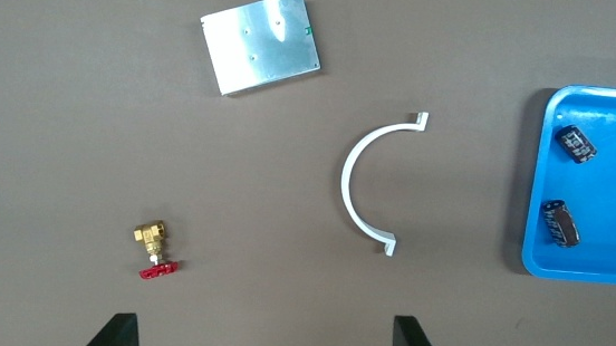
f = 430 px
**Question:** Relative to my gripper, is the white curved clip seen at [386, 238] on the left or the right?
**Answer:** Right.

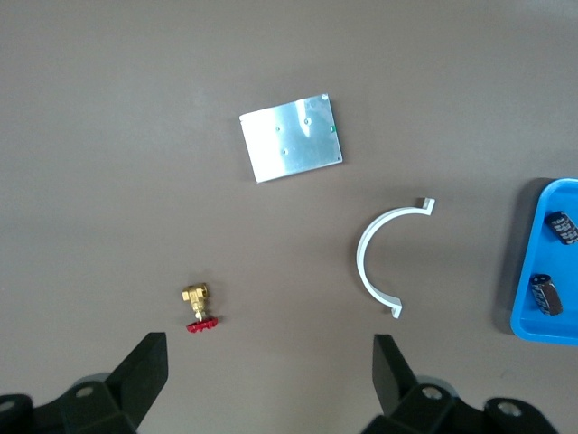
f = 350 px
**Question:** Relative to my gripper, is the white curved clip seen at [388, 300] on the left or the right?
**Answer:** Right.

